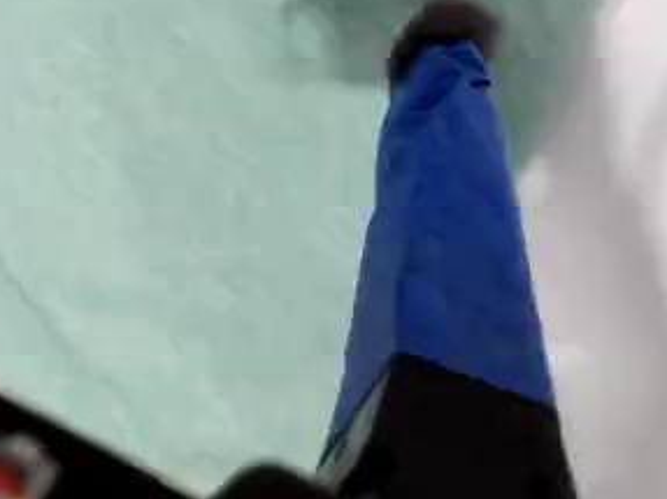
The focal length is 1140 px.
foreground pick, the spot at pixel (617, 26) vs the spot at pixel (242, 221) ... the spot at pixel (617, 26)
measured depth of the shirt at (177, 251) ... 43 centimeters
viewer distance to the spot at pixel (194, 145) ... 41 centimeters
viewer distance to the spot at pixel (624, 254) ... 36 centimeters
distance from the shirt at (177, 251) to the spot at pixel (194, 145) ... 4 centimeters
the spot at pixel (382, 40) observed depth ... 37 centimeters
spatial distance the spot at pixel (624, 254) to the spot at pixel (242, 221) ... 14 centimeters
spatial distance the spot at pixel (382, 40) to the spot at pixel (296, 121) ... 4 centimeters
